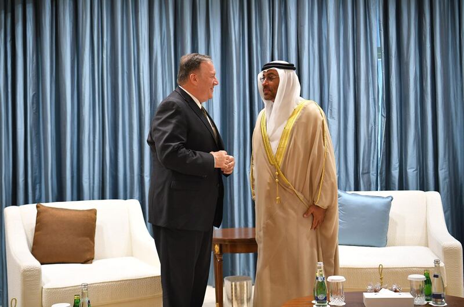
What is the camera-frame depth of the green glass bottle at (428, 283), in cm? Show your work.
Edge pixels: (427, 269), (428, 301)
True size across the line of sight ≈ 14.0 cm
Size in the image = √((428 - 427)² + (301 - 269)²) = 32 px
Focal length ≈ 550 px
Depth = focal length · true size / size in the image = 550 · 14.0 / 32 = 240.6 cm
